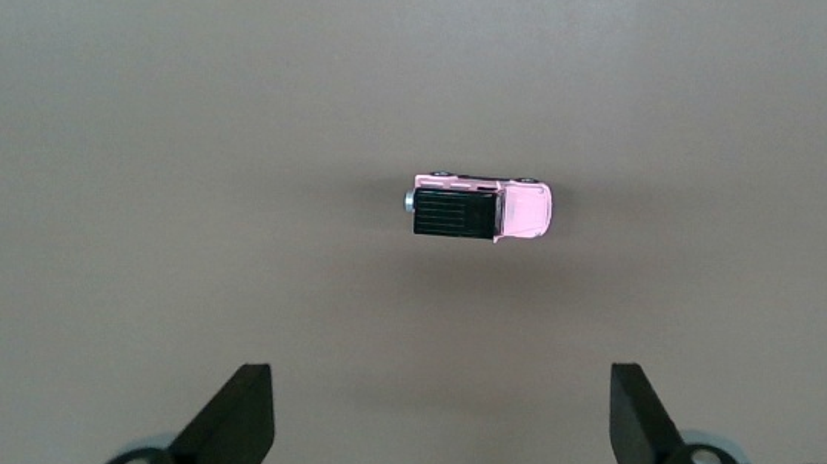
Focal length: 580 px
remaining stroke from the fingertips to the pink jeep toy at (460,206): 0.330 m.
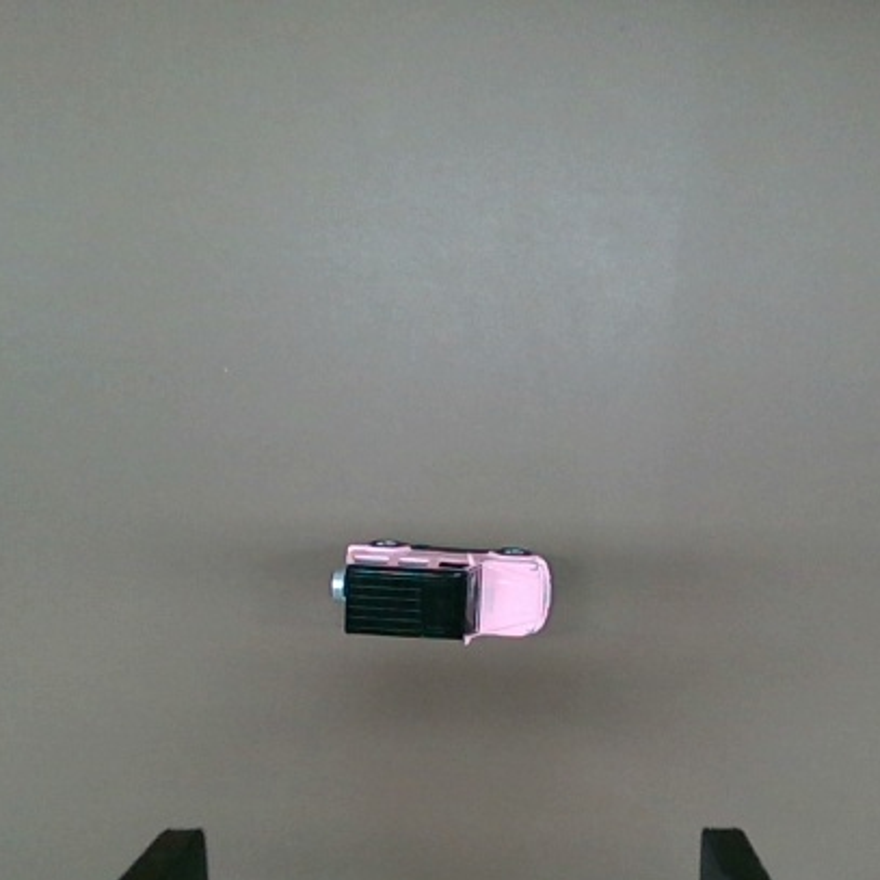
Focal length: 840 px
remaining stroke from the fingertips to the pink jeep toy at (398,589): 0.322 m.
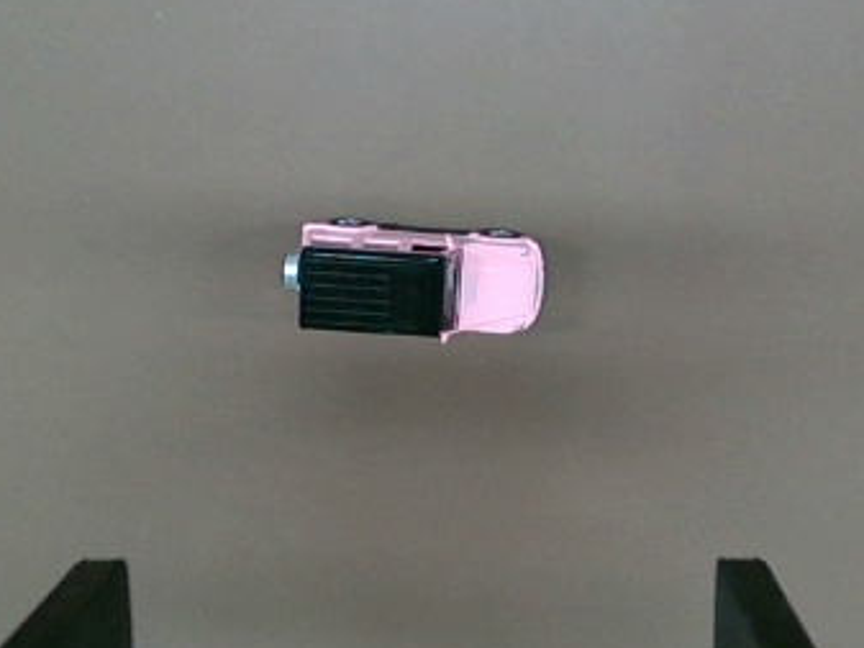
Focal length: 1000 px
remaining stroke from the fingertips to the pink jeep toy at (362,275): 0.320 m.
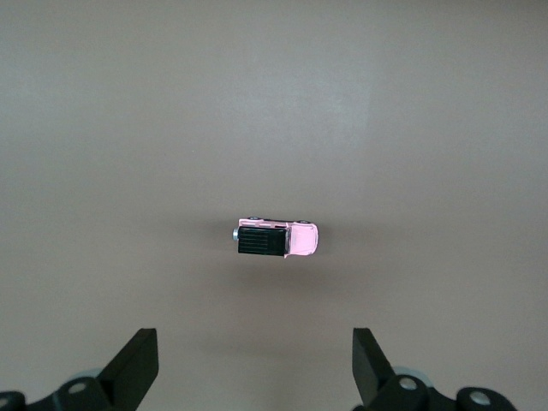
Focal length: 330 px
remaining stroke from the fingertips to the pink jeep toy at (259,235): 0.330 m.
